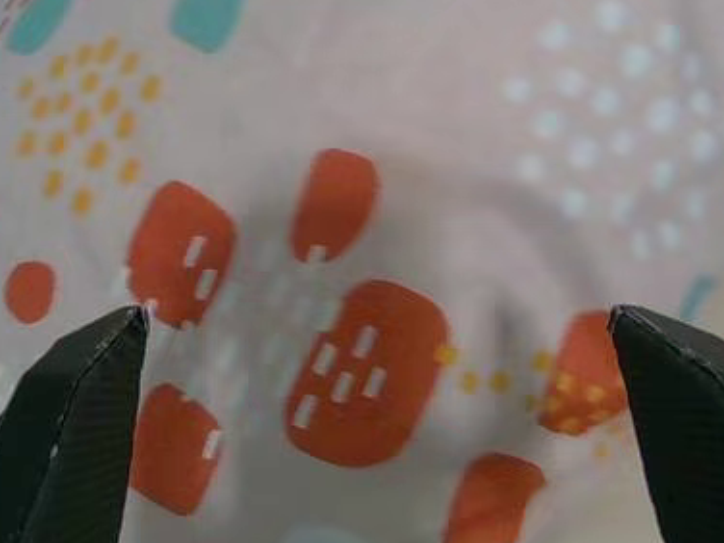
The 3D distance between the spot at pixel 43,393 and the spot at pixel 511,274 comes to 4.9 in.
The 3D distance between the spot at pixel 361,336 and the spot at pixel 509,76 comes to 2.8 in.
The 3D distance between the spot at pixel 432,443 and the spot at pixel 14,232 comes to 4.8 in.
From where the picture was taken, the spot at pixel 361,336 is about 7.4 in away.
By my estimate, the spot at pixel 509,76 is 7.2 in from the camera.
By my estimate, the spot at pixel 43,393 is 3.2 in from the camera.
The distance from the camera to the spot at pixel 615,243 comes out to 7.5 in.
